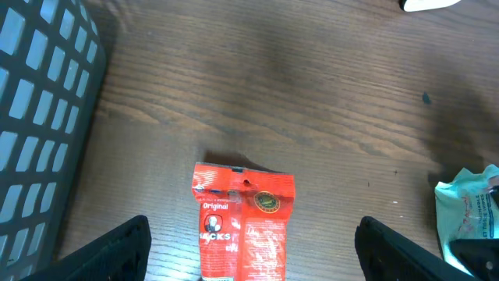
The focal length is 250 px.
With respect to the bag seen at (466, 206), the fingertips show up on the left side of the frame.
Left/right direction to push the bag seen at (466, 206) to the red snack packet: left.
